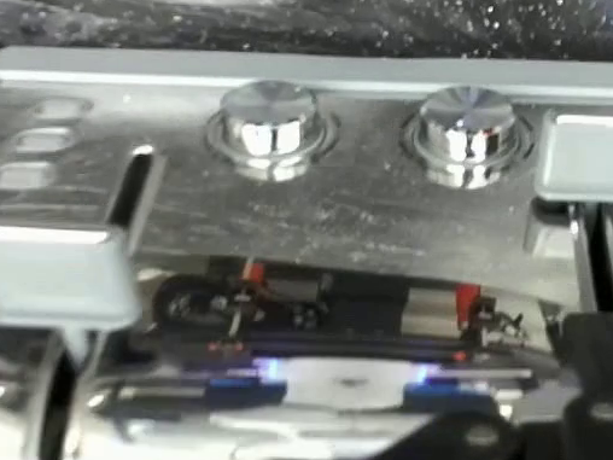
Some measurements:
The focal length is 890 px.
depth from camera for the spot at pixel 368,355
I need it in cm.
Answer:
19.1
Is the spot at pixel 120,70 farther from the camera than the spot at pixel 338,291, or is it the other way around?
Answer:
spot at pixel 120,70
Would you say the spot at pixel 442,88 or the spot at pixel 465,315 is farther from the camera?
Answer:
spot at pixel 442,88
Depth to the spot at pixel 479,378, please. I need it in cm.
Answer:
18.3
